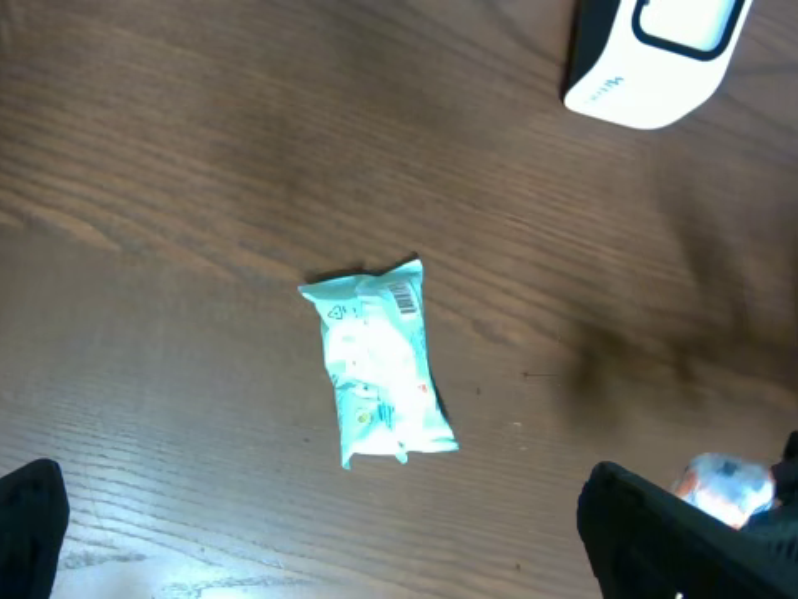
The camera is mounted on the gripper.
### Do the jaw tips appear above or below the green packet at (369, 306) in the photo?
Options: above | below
below

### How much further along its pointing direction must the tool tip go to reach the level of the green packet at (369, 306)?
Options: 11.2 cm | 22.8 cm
22.8 cm

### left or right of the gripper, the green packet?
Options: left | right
right

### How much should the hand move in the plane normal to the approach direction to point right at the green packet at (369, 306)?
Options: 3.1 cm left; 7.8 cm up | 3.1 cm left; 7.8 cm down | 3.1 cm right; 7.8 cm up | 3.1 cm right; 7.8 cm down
3.1 cm right; 7.8 cm down

